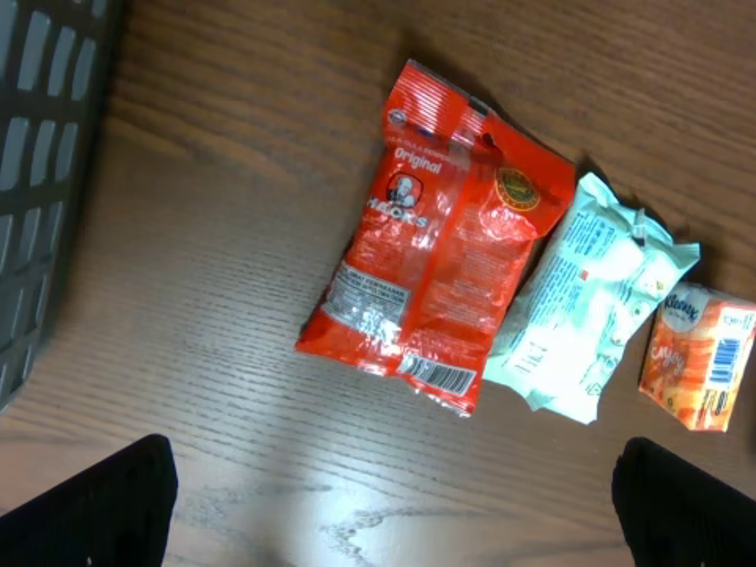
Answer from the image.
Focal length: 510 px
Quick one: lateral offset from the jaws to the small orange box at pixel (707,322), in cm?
right: 17.0 cm
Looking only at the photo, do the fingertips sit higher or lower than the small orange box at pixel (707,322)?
lower
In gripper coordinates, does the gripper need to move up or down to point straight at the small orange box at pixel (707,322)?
down
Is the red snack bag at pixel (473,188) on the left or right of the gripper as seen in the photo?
right
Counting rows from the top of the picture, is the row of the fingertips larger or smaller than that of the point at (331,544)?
smaller
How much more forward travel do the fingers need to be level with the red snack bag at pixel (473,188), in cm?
about 18.2 cm
